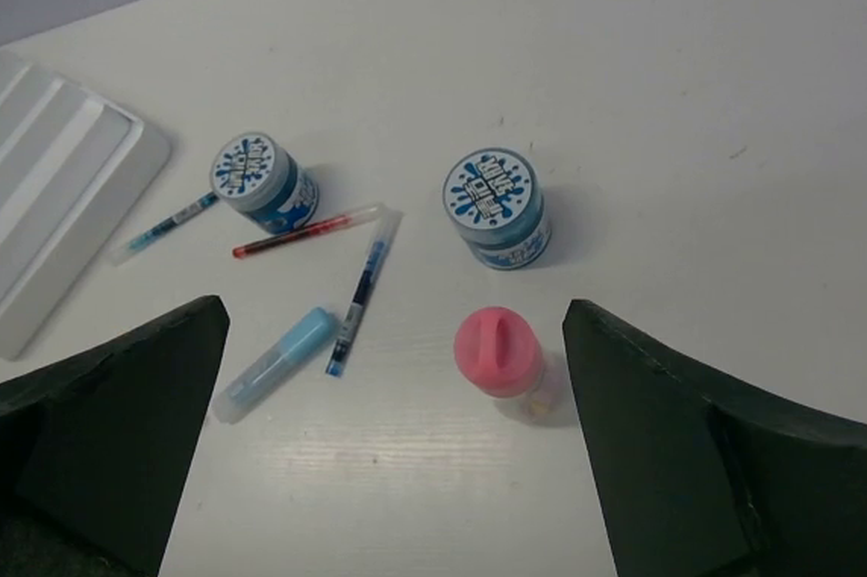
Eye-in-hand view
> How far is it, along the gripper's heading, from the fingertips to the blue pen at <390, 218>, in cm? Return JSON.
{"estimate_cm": 24.7}
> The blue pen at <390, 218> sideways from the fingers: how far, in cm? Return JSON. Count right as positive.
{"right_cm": -1.6}
